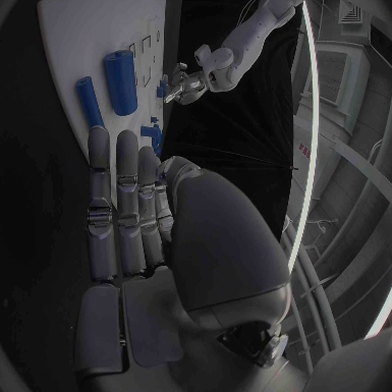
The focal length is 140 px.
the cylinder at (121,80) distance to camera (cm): 12
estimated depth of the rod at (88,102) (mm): 86
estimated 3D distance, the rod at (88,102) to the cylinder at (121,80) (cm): 5
